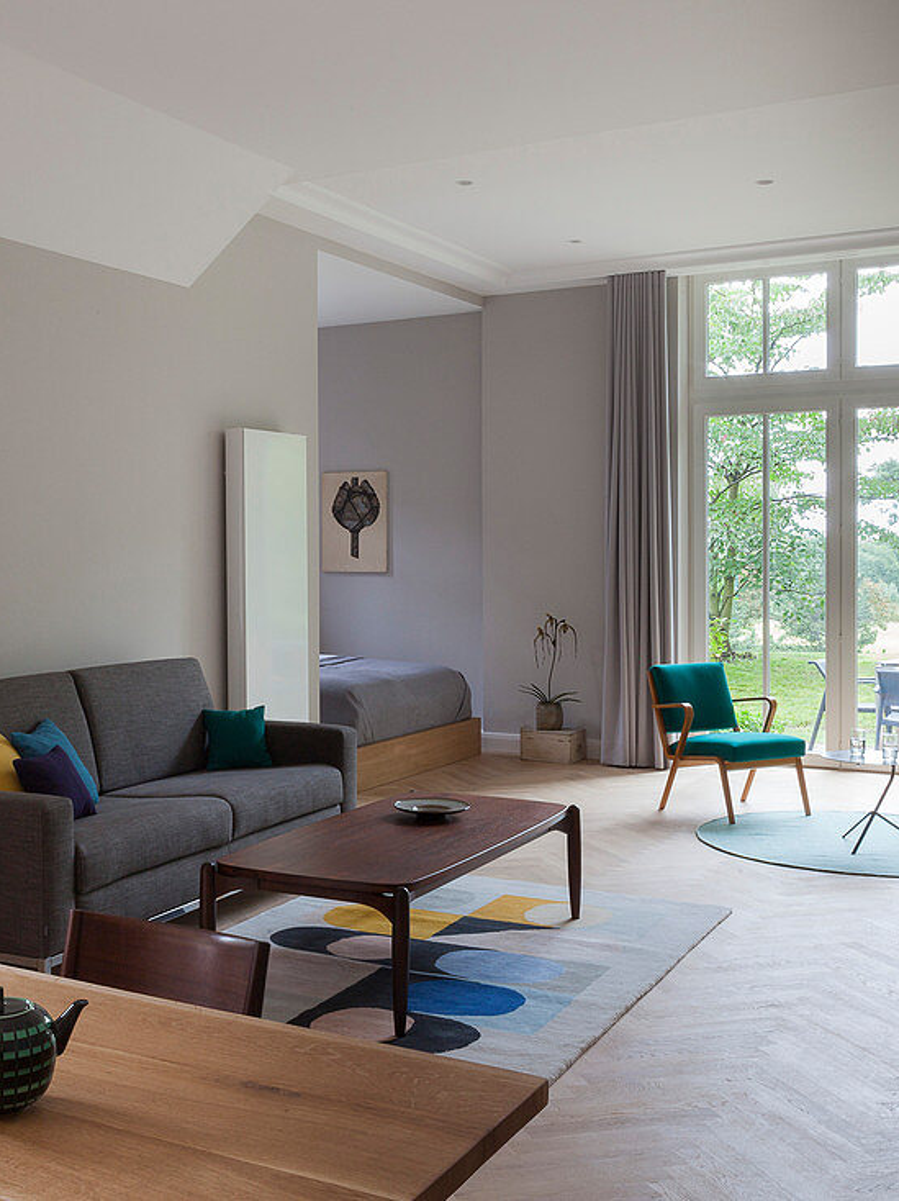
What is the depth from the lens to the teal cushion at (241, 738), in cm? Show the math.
Edge pixels: (205, 738), (266, 738)
Real size across the view ≈ 25.9 cm
Size in pixels = 266 − 205 = 61 px
Focal length ≈ 1340 px
Depth = focal length × real size ÷ size in pixels = 1340 × 25.9 ÷ 61 = 569.0 cm
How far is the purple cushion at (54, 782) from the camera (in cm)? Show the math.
Edge pixels: (42, 753), (78, 819)
Real size across the view ≈ 25.2 cm
Size in pixels = √((78 − 42)² + (819 − 753)²) = 75 px
Depth = focal length × real size ÷ size in pixels = 1340 × 25.2 ÷ 75 = 450.2 cm
